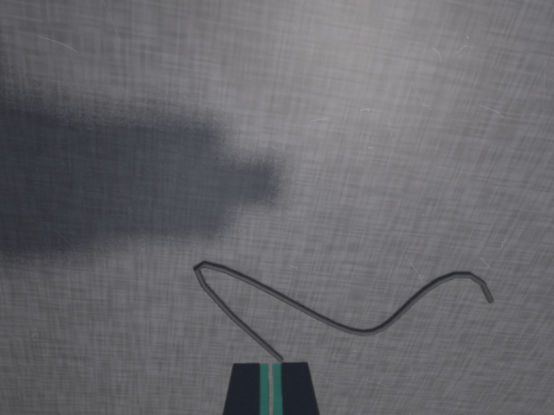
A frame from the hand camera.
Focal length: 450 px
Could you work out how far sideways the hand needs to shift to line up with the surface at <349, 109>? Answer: right: 3.8cm
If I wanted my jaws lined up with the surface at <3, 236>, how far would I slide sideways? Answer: left: 13.6cm
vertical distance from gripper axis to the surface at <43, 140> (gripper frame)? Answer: up: 3.3cm
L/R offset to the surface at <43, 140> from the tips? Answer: left: 10.3cm
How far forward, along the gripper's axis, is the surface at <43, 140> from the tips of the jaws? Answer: 10.9cm
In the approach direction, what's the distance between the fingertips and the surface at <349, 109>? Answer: 11.5cm
